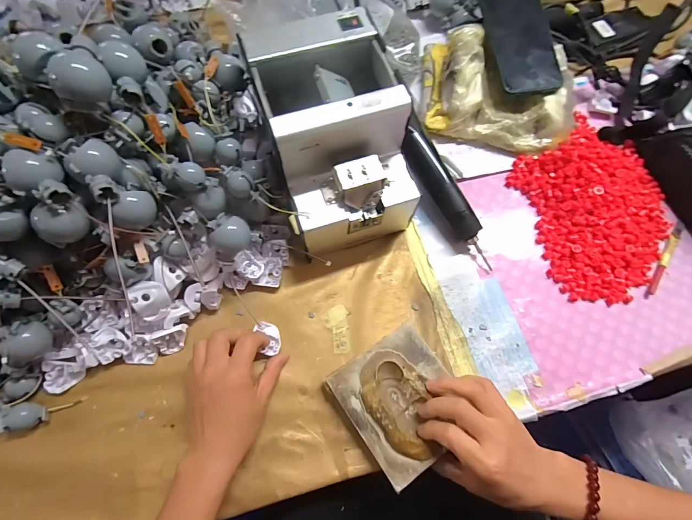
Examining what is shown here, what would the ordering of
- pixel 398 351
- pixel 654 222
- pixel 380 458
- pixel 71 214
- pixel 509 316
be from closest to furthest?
pixel 71 214
pixel 380 458
pixel 398 351
pixel 509 316
pixel 654 222

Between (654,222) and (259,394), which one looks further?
(654,222)

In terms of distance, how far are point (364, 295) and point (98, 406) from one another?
29.5 cm

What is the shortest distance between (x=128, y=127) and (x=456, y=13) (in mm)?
499

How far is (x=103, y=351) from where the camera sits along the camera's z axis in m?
0.35

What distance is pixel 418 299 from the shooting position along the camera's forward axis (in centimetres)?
39.1

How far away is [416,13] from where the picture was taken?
57.1cm

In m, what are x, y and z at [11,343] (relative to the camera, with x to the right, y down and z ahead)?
(-0.297, 0.074, 0.314)

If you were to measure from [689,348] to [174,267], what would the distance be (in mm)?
565

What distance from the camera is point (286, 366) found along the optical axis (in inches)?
14.32

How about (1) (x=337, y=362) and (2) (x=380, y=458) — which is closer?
(2) (x=380, y=458)

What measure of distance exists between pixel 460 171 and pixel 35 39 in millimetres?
422

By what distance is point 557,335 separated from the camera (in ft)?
1.25

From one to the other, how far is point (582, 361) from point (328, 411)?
0.916ft

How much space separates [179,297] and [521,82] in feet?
1.55

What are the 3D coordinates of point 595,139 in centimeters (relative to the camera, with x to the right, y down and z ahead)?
(33.5, -16.0, 46.6)

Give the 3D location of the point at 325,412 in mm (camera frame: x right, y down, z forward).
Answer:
(-21, 154, 347)

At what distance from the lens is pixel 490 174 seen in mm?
458

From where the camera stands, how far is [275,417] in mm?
347

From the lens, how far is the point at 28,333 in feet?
1.05

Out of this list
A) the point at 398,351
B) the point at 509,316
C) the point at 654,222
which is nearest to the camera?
the point at 398,351

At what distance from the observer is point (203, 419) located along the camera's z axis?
0.30m
